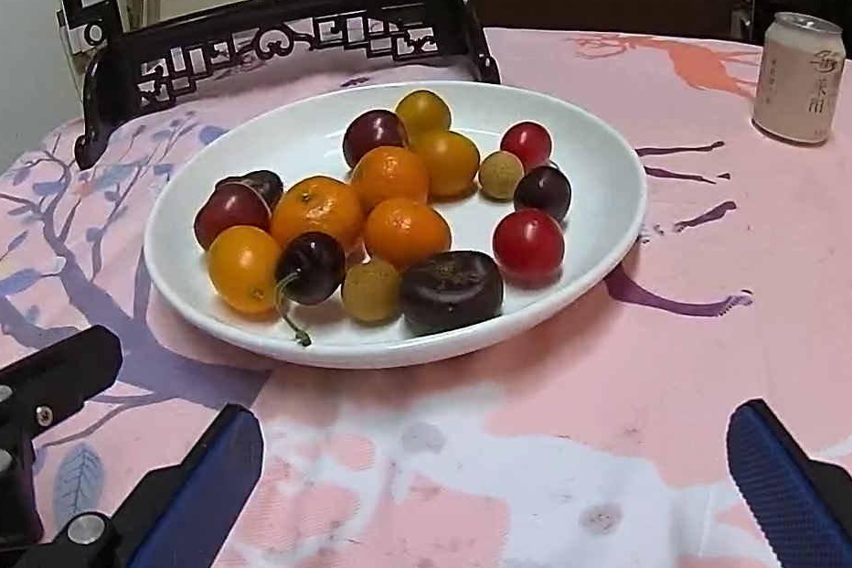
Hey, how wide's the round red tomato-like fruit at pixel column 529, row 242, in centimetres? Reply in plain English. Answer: The round red tomato-like fruit at pixel column 529, row 242: about 3.0 cm.
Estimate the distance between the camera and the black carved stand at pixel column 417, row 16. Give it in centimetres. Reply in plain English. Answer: It's about 49.2 cm away.
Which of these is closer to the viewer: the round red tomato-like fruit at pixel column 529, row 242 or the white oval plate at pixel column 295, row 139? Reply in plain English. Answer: The round red tomato-like fruit is closer.
